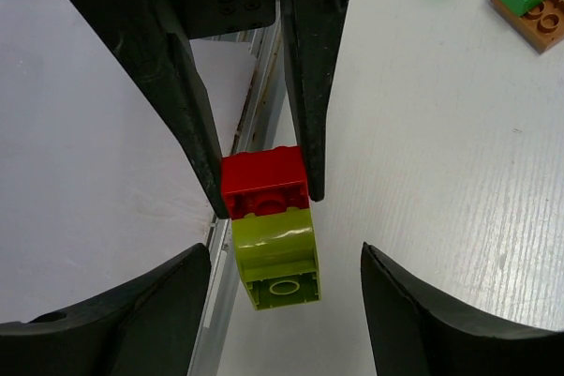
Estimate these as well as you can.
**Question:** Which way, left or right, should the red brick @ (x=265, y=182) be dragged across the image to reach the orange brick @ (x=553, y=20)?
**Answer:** right

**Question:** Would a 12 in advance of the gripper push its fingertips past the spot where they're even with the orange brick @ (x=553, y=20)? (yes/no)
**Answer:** Yes

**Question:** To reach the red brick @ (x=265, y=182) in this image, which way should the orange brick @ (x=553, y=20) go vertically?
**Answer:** down

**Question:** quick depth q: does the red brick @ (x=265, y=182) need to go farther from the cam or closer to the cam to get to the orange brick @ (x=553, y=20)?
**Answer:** farther

